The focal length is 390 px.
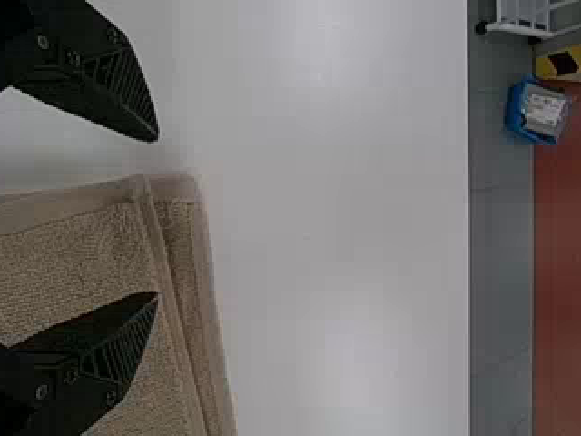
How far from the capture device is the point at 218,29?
0.777 ft

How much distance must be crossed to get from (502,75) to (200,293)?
1.839 m

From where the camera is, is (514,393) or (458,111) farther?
(514,393)

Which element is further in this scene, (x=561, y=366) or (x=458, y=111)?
(x=561, y=366)

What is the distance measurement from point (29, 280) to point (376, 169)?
0.234 metres

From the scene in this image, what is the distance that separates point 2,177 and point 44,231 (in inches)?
1.25

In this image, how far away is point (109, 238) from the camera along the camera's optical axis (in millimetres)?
213

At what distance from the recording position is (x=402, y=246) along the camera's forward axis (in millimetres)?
326

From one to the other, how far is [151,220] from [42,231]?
5.2cm

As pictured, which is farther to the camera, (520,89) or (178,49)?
(520,89)

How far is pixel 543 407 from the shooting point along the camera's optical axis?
2.054 m

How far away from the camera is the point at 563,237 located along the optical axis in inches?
79.85

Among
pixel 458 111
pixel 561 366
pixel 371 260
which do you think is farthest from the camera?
pixel 561 366

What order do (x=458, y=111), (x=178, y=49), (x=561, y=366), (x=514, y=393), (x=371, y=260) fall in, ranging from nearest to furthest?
(x=178, y=49) < (x=371, y=260) < (x=458, y=111) < (x=514, y=393) < (x=561, y=366)

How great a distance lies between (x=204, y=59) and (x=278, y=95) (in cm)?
5.2

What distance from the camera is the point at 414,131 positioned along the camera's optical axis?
0.322 metres

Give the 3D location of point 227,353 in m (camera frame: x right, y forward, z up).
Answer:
(-0.040, 0.256, -0.088)

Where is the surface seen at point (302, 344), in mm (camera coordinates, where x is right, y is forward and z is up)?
(9, 284, -91)

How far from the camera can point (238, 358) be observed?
0.260 meters

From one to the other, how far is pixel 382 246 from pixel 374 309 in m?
0.052

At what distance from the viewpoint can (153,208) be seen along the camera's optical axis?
0.729ft

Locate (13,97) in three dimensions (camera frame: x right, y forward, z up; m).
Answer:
(-0.133, 0.192, 0.058)

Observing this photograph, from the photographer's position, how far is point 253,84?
25.0 centimetres
